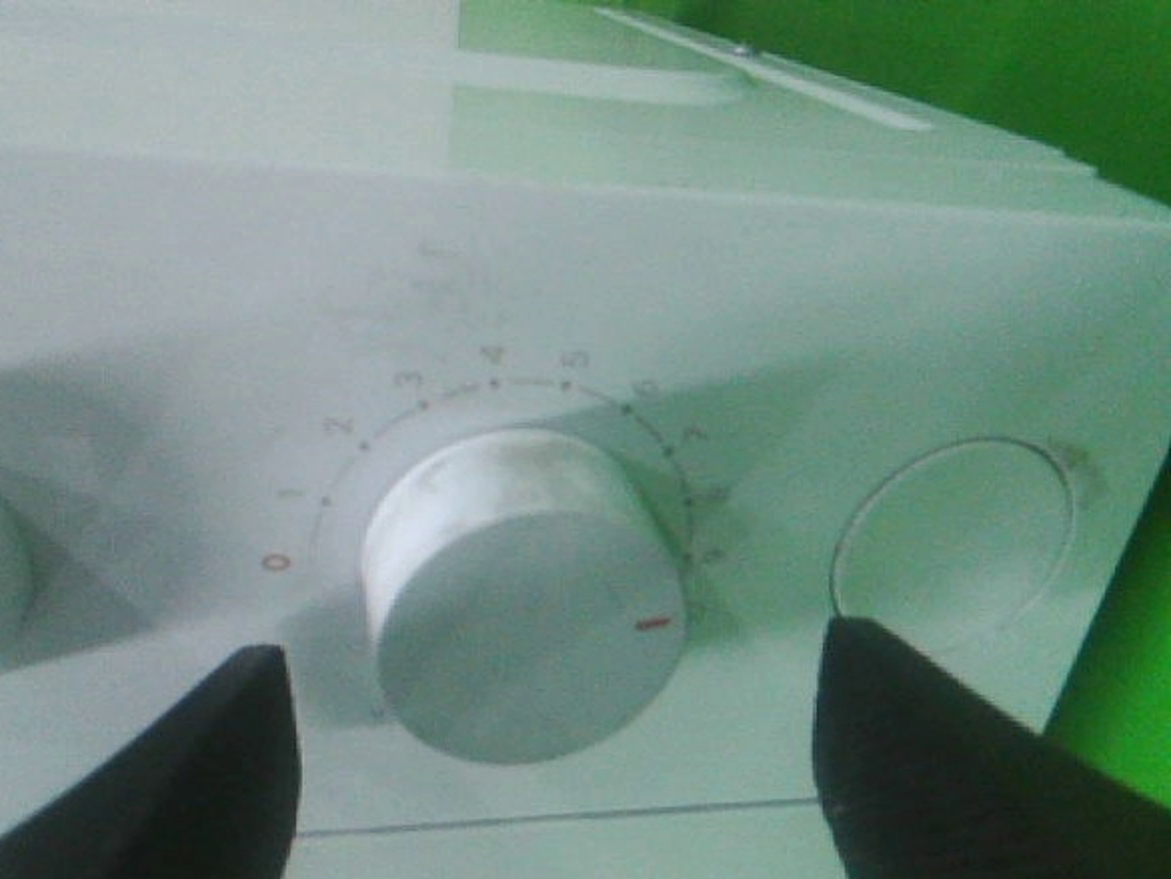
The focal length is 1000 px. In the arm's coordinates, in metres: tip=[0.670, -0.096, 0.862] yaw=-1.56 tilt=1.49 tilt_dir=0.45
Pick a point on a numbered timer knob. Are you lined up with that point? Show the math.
Numbered timer knob: pixel (521, 589)
Where the gripper would land if it went straight down: (532, 705)
Error right in the picture ≈ 0.019 m
Error up in the picture ≈ 0.003 m
Picture right, in the arm's axes = (cos(yaw), sin(yaw)) = (cos(-1.56), sin(-1.56)) = (0.011, -1.000)
Picture up, in the arm's axes = (-sin(yaw), cos(yaw)) = (1.000, 0.011)
Move = error right × picture right + error up × picture up = 0.019 × (0.011, -1.000) + 0.003 × (1.000, 0.011) = (0.003, -0.019) m
New position = tip + move = (0.670, -0.096) + (0.003, -0.019) = (0.673, -0.115) m
Distance to move = √(0.003² + (-0.019)²) = 0.019 m
Lined up (within 0.02 m)? 0.019 < 0.02, so yes
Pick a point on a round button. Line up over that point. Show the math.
Round button: pixel (949, 543)
Where the gripper would land if it went straight down: (532, 705)
Error right in the picture ≈ 0.014 m
Error up in the picture ≈ 0.022 m
Picture right, in the arm's axes = (cos(yaw), sin(yaw)) = (cos(-1.56), sin(-1.56)) = (0.011, -1.000)
Picture up, in the arm's axes = (-sin(yaw), cos(yaw)) = (1.000, 0.011)
Move = error right × picture right + error up × picture up = 0.014 × (0.011, -1.000) + 0.022 × (1.000, 0.011) = (0.022, -0.014) m
New position = tip + move = (0.670, -0.096) + (0.022, -0.014) = (0.692, -0.110) m
Distance to move = √(0.022² + (-0.014)²) = 0.026 m
Lined up already (within 0.02 m)? 0.026 ≥ 0.02, so no
